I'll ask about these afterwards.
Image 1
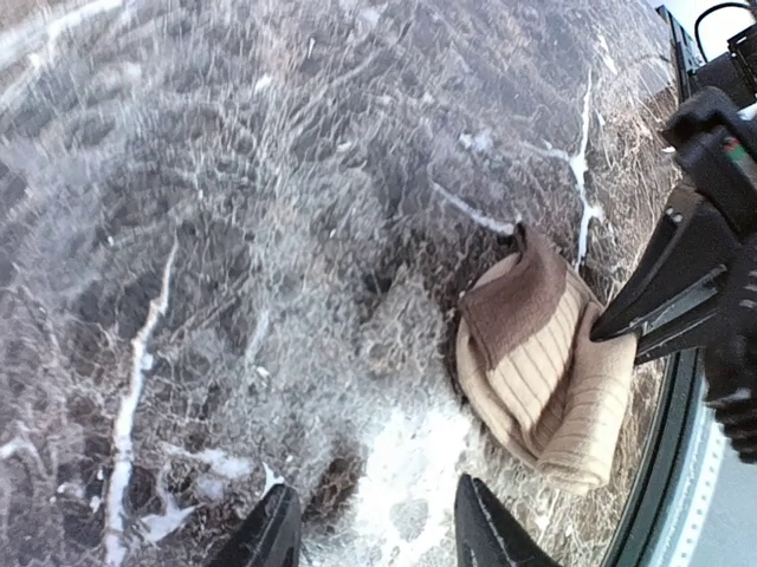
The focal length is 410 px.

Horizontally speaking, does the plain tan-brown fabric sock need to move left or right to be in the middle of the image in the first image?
left
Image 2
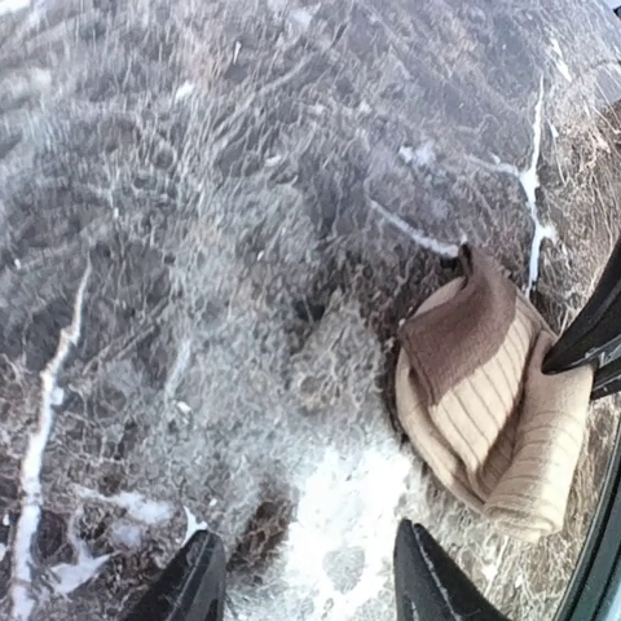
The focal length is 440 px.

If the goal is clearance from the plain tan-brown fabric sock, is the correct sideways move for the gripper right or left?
left
